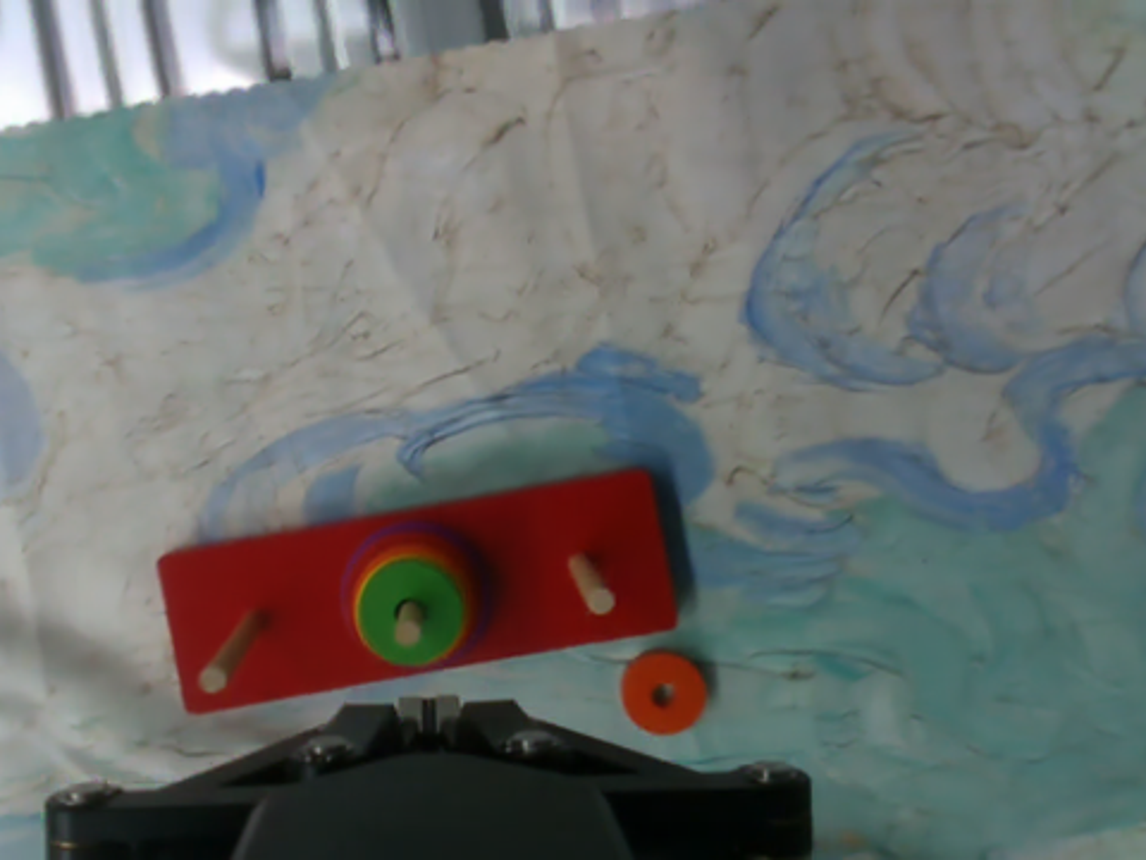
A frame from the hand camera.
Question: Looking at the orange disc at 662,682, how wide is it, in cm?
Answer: About 3.0 cm.

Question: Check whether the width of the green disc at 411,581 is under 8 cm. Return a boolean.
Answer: True

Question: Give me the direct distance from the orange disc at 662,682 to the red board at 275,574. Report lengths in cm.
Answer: About 14.4 cm.

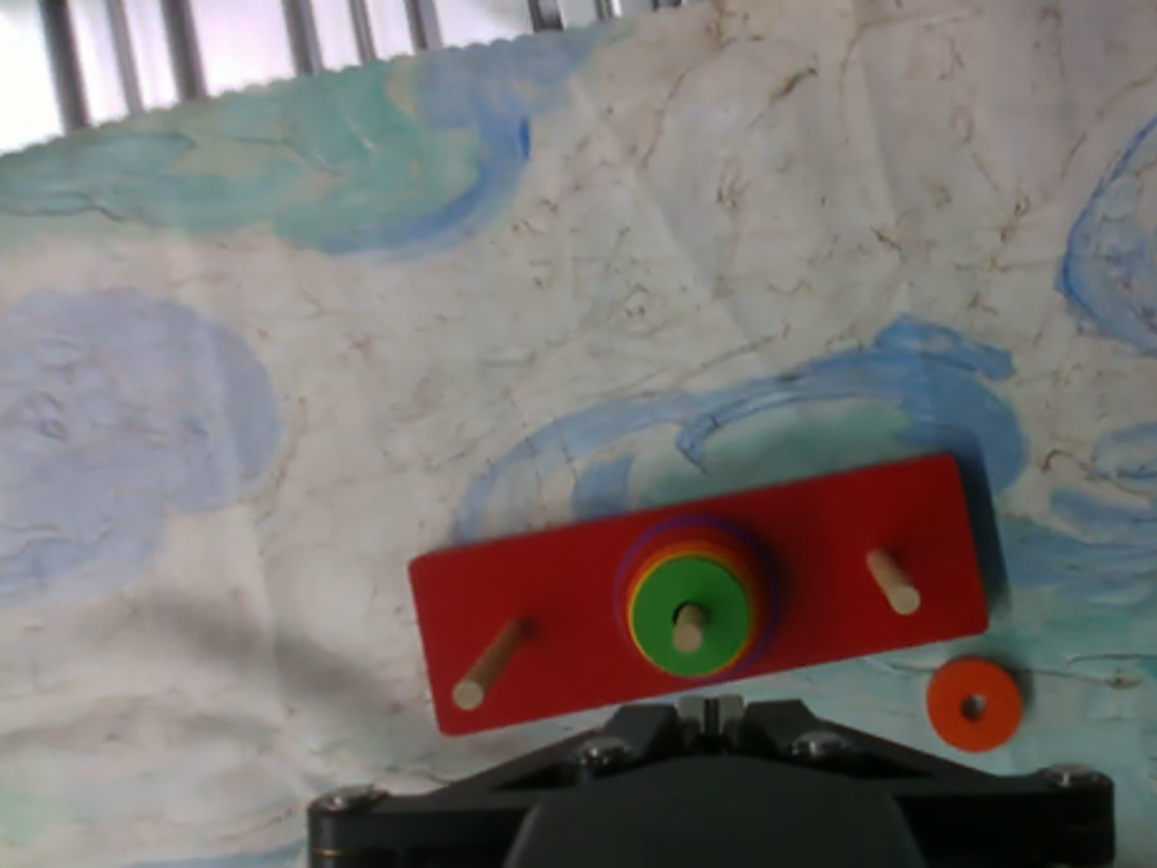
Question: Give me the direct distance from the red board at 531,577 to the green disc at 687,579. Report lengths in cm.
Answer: About 6.1 cm.

